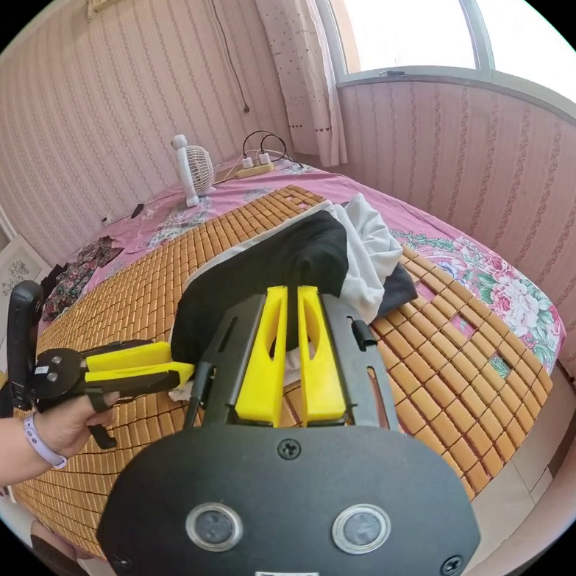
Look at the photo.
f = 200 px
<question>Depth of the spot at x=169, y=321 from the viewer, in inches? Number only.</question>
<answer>12.8</answer>
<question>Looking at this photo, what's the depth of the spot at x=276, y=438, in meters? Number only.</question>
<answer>0.046</answer>
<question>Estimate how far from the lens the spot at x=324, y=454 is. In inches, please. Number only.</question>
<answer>1.6</answer>
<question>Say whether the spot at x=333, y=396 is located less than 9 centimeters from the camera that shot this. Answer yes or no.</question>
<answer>Yes.</answer>
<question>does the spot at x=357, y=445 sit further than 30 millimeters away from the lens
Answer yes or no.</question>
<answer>Yes.</answer>
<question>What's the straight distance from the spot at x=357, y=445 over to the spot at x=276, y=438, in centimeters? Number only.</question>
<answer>2.1</answer>
